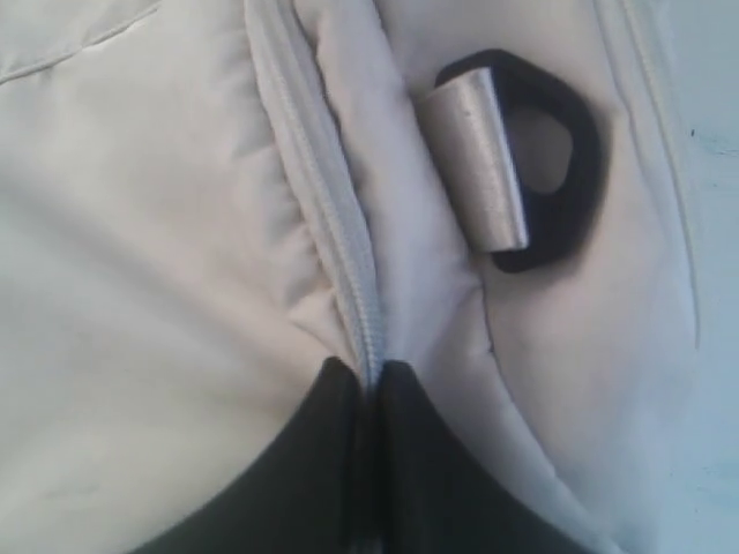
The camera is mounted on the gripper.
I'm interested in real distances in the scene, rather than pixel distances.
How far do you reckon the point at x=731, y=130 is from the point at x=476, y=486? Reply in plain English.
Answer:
Somewhere around 230 millimetres.
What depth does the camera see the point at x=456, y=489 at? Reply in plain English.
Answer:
Close to 73 millimetres.
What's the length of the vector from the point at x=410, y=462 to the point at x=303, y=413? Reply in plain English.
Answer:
Roughly 21 millimetres.
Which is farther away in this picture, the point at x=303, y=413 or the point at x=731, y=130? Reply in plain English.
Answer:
The farther one is the point at x=731, y=130.
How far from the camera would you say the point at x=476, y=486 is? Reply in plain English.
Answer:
That's 75 millimetres.
